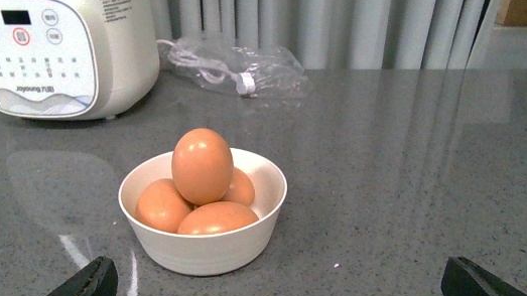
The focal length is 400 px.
how far left or right do the fingers have to go to be in line with the bowl located at (204, 254)
Use cm. -> 3.1 centimeters left
the cooker located at (52, 32) less than 30 centimeters from the end effector fingertips
True or false? -> false
Does the hand's line of travel pass the egg located at (201, 166) at a distance of 3.4 centimeters or less? True or false? -> false
How far in front of the end effector tip, along its axis, is the bowl located at (204, 254), in cm? -> 11.7 centimeters
How far past the fingertips, in the pointing direction, is the egg located at (201, 166), in cm? -> 15.6 centimeters
